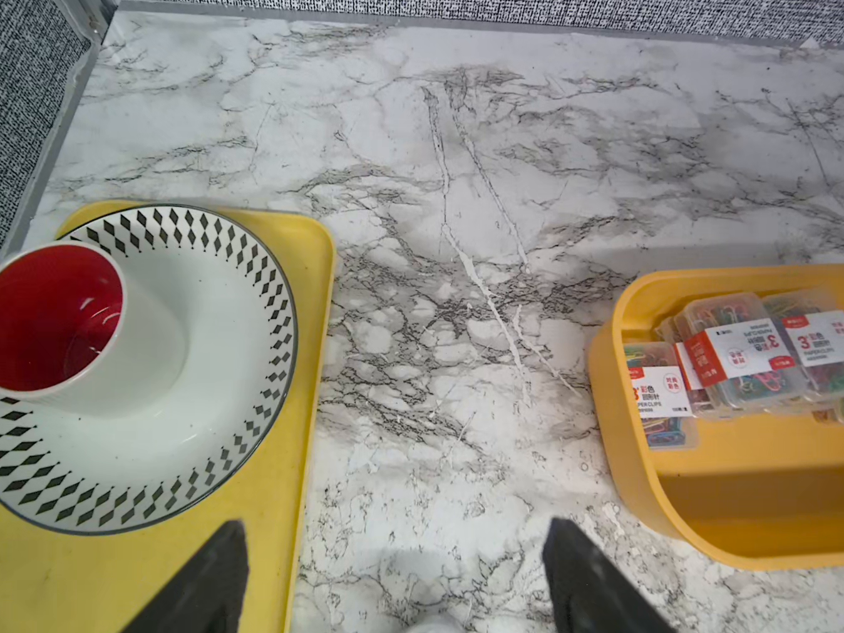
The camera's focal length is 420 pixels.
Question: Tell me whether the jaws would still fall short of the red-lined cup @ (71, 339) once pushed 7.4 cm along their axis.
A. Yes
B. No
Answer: A

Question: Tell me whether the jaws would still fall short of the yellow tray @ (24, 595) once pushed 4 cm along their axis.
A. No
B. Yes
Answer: B

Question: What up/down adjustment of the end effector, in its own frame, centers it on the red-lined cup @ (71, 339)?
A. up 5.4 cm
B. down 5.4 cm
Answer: B

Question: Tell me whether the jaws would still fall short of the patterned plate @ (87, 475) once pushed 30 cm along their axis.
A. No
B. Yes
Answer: A

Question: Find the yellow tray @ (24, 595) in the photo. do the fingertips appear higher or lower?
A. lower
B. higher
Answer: B

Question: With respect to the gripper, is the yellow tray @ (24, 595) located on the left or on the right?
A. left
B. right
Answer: A

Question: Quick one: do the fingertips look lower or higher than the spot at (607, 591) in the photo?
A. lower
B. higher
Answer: B

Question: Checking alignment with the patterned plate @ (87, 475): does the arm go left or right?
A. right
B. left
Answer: B

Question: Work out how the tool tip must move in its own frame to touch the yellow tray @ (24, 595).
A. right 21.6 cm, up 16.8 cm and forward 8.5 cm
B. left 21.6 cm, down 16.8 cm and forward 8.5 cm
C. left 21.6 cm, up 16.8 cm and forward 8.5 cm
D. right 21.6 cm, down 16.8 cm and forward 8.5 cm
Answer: B

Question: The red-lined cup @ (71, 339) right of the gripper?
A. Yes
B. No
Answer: B

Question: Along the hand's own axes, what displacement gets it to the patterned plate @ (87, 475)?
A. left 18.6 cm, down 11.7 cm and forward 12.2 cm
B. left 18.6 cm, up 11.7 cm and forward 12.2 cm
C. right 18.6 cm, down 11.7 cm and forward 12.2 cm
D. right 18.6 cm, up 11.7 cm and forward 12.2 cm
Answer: A

